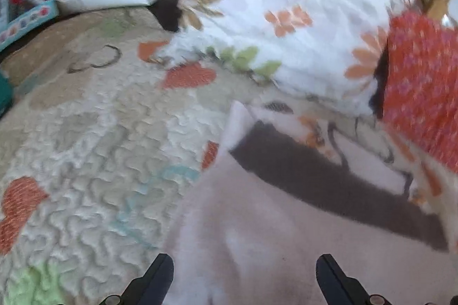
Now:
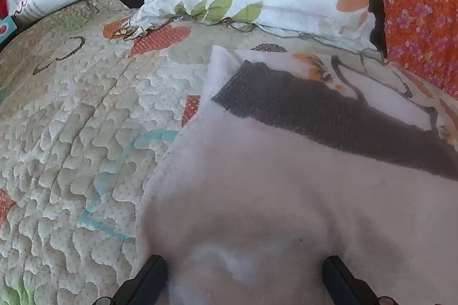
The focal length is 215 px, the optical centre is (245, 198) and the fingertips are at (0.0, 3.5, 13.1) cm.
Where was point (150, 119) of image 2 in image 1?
[176, 155]
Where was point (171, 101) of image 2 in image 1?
[194, 143]
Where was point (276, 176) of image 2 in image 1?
[266, 221]
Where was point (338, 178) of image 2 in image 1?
[311, 227]
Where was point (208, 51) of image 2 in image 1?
[229, 101]
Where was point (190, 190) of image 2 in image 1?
[205, 222]
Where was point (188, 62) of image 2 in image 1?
[211, 108]
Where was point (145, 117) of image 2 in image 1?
[172, 152]
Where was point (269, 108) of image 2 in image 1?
[269, 165]
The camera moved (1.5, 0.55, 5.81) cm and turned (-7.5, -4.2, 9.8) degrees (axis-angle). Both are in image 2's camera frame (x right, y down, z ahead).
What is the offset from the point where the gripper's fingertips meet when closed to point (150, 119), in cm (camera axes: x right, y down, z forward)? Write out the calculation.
Match in image 1: (176, 155)
Lens distortion: too large to triangulate
Depth by eye ≈ 16.9 cm
Right of the camera ≈ -8.4 cm
Down from the camera ≈ -7.1 cm
Offset = (right, down, depth) - fingertips = (-8.4, -7.1, 16.9) - (0.0, 3.5, 13.1) = (-8.4, -10.6, 3.8) cm
Between the fingers? no
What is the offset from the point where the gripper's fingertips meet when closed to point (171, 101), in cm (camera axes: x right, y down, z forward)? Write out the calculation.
Match in image 1: (194, 143)
Lens distortion: too large to triangulate
Depth by eye ≈ 18.0 cm
Right of the camera ≈ -7.0 cm
Down from the camera ≈ -9.2 cm
Offset = (right, down, depth) - fingertips = (-7.0, -9.2, 18.0) - (0.0, 3.5, 13.1) = (-7.0, -12.7, 4.9) cm
Between the fingers? no
